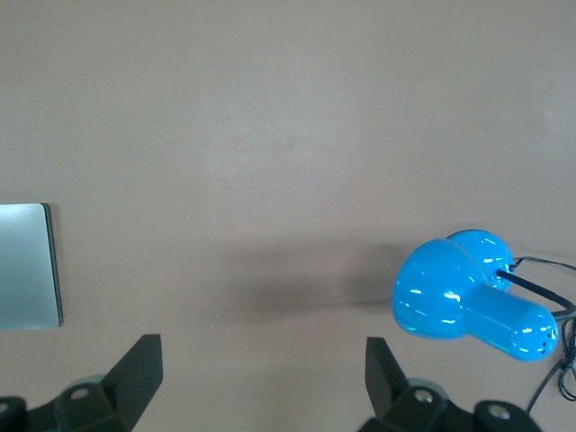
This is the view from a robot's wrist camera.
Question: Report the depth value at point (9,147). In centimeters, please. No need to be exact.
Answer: about 56 cm

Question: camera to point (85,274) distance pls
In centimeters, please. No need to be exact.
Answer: about 58 cm

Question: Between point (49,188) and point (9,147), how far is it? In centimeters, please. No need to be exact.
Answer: about 9 cm

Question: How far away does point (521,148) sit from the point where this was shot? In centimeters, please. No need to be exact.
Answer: about 57 cm

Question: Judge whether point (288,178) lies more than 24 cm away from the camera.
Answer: yes

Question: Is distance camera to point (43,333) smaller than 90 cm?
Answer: yes

